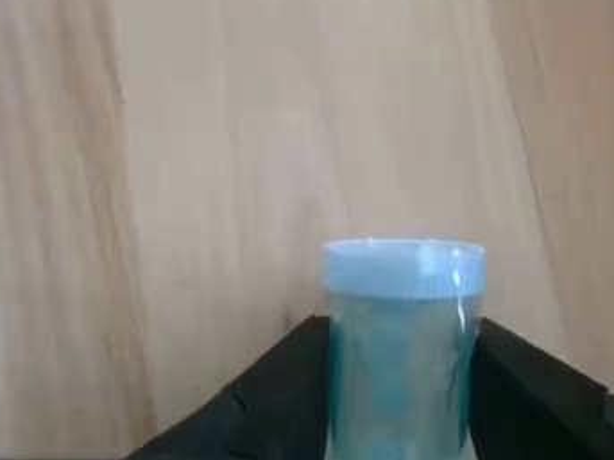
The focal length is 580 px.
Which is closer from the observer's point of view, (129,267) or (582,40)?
(129,267)

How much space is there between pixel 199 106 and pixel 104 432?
0.233 ft

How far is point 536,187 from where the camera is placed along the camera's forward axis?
0.456ft

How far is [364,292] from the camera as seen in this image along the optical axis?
8.7 cm

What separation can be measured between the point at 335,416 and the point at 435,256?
0.03 metres

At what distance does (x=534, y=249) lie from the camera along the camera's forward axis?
0.14m

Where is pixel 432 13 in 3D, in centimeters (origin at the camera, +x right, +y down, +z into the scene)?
(3.1, -5.4, 14.6)

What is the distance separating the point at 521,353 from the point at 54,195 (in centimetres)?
9.6

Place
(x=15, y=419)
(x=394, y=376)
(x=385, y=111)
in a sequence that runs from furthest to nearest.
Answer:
(x=385, y=111), (x=15, y=419), (x=394, y=376)

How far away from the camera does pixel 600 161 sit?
0.14 m

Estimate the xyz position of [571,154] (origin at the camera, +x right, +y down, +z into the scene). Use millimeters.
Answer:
(66, -19, 142)

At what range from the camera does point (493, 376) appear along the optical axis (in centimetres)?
8.7

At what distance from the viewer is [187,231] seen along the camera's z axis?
0.12 meters

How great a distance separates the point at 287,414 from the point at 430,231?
0.07 m

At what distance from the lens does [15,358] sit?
0.379ft

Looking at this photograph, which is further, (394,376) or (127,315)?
(127,315)

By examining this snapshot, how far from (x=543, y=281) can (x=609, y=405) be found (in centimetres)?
6.8

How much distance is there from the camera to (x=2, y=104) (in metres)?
0.13

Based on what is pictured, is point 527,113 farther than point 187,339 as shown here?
Yes

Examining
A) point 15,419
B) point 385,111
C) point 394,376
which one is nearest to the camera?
point 394,376

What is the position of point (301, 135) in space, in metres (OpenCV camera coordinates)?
(-0.001, -0.021, 0.134)

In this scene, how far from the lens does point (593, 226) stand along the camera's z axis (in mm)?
139
